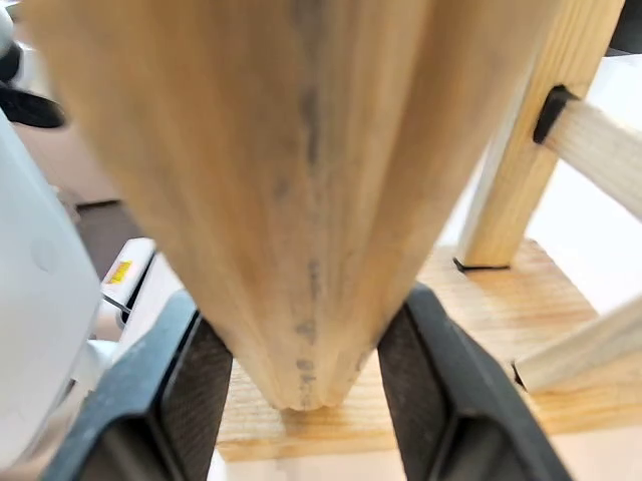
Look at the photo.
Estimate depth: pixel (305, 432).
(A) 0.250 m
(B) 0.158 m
(B) 0.158 m
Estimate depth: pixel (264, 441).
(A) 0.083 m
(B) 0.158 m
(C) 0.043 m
(B) 0.158 m
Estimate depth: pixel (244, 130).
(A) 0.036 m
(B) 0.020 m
(A) 0.036 m
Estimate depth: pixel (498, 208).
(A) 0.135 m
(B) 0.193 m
(B) 0.193 m
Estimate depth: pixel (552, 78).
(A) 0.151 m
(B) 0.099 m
(A) 0.151 m
